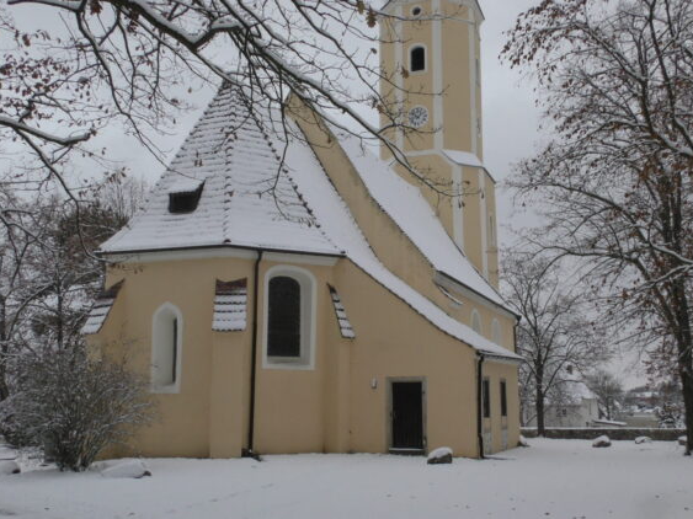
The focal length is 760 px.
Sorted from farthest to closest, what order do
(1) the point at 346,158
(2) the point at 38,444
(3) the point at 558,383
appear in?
(3) the point at 558,383
(1) the point at 346,158
(2) the point at 38,444

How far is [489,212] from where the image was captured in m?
33.2

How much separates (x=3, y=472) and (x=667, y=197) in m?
14.8

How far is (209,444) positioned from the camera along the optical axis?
16257mm

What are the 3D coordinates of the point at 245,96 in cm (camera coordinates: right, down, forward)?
(-110, -178, 838)

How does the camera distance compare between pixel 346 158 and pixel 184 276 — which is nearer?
pixel 184 276

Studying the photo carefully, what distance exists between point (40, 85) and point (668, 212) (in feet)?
54.5

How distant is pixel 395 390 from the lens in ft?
59.2

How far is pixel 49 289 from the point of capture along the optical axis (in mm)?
26676

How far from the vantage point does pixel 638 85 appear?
11190 mm

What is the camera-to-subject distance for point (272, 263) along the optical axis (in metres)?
17.9

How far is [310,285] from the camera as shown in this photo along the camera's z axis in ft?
60.1

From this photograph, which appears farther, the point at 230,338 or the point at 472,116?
the point at 472,116

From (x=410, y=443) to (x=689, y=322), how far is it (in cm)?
917

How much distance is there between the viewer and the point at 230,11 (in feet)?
23.8

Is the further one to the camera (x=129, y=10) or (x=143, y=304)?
(x=143, y=304)

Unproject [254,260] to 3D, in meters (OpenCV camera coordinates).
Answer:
(-2.11, 0.01, 17.63)

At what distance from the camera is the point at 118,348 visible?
1748 cm

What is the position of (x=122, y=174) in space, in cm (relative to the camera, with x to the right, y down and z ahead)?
(-301, -115, 1041)

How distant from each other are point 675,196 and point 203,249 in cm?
1201

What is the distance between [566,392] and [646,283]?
149 feet

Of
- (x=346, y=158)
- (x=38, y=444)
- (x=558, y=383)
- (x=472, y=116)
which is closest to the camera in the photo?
(x=38, y=444)

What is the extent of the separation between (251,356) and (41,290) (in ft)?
35.8
